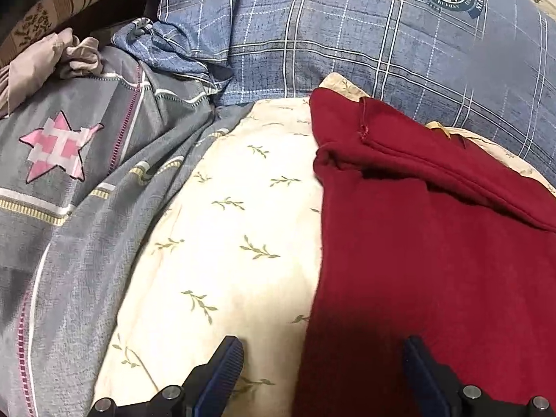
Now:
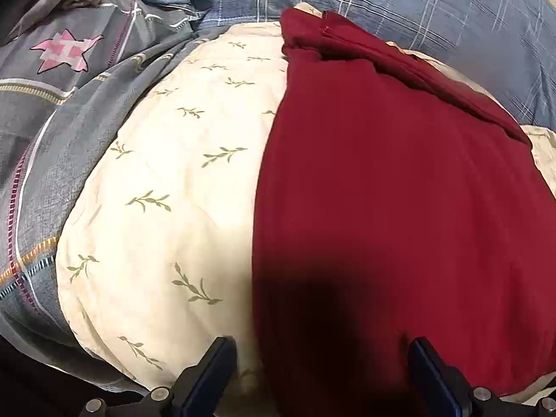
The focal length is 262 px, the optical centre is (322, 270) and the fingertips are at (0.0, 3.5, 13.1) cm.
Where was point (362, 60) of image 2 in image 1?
[412, 180]
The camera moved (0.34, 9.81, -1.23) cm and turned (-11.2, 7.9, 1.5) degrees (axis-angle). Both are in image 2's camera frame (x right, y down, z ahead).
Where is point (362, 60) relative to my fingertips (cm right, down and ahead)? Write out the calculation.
In image 1: (412, 180)
Lens distortion: too large to triangulate
Depth by eye: about 19.6 cm
Right of the camera: about 4.0 cm
Down from the camera: about -20.8 cm
Offset = (right, down, depth) - fingertips = (4.0, -20.8, 19.6) - (0.0, 3.5, 13.1) = (4.0, -24.3, 6.5) cm
Between the fingers? no
